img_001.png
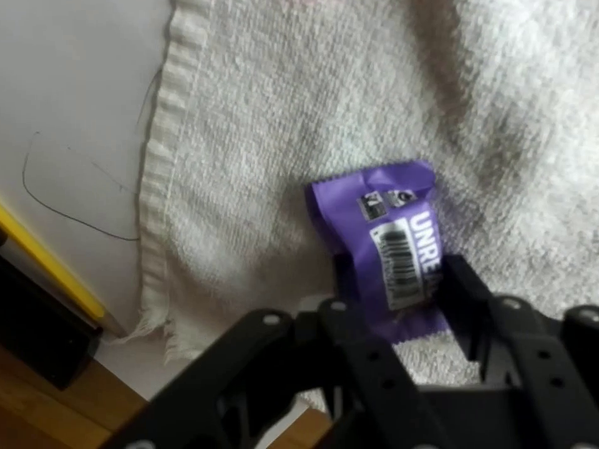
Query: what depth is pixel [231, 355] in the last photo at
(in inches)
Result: roughly 4.1 inches
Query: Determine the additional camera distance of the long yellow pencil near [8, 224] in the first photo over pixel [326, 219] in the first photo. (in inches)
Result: roughly 3.2 inches
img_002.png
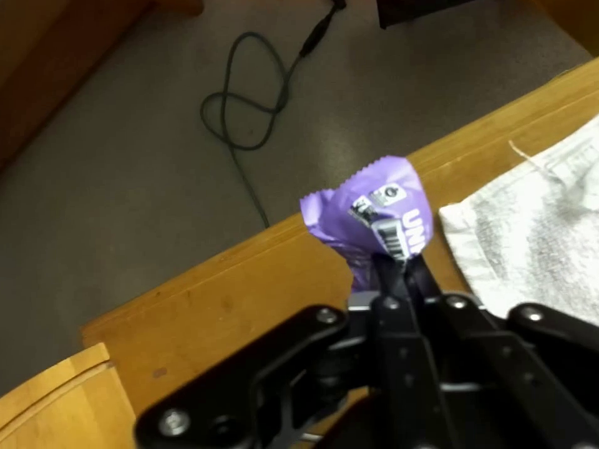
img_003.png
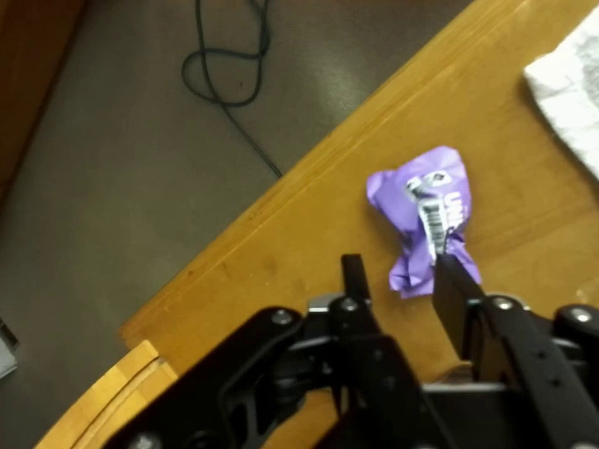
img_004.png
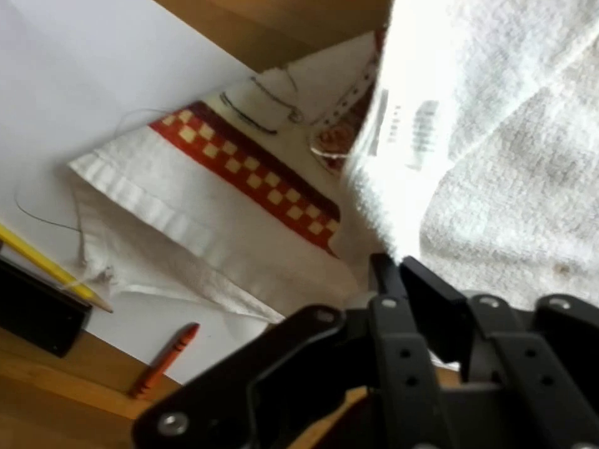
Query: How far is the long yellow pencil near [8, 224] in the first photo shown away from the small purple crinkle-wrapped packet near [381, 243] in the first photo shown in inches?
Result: roughly 7.6 inches
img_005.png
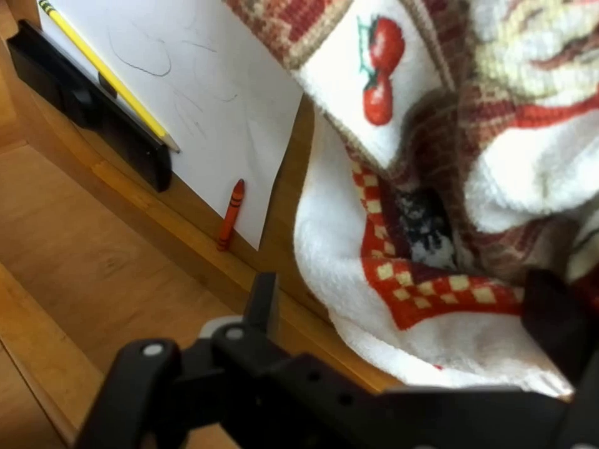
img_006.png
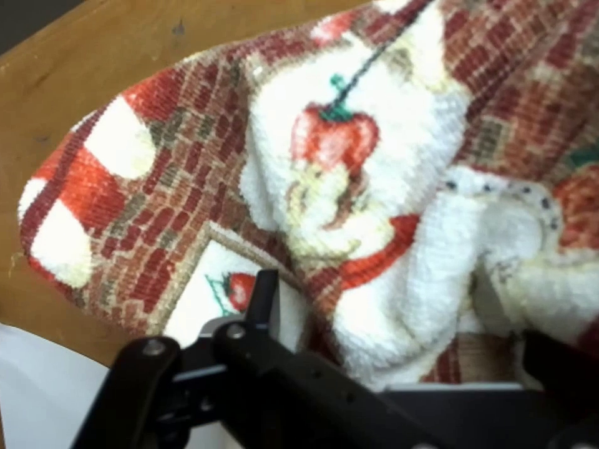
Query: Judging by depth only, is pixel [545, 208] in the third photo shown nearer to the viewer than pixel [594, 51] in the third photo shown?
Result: no
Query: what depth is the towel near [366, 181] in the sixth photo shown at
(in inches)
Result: roughly 4.8 inches
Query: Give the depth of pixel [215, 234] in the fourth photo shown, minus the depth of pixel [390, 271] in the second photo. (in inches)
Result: 5.3 inches
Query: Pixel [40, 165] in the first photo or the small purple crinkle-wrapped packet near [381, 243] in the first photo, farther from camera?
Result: pixel [40, 165] in the first photo
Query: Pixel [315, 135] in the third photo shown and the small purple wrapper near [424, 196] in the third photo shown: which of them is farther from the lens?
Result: pixel [315, 135] in the third photo shown
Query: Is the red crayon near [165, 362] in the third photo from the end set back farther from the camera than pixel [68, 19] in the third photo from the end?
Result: yes
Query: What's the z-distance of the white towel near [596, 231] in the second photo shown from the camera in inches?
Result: roughly 8.1 inches
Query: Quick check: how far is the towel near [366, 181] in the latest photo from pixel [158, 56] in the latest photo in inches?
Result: roughly 5.5 inches
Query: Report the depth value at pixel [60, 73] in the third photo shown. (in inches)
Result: roughly 59.6 inches
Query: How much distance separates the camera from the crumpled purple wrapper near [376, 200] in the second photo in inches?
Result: roughly 5.7 inches
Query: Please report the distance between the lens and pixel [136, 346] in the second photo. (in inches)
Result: roughly 16.5 inches
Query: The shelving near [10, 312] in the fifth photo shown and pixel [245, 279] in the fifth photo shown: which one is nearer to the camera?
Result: the shelving near [10, 312] in the fifth photo shown
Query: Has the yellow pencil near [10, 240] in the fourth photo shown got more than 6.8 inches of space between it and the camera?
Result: yes
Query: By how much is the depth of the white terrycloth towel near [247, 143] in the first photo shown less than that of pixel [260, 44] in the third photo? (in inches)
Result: 37.3 inches
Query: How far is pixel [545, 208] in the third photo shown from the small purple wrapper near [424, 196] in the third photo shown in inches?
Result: roughly 2.1 inches
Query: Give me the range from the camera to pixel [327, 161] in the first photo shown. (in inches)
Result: roughly 6.8 inches
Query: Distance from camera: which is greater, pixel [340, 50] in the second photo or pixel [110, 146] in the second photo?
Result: pixel [110, 146] in the second photo
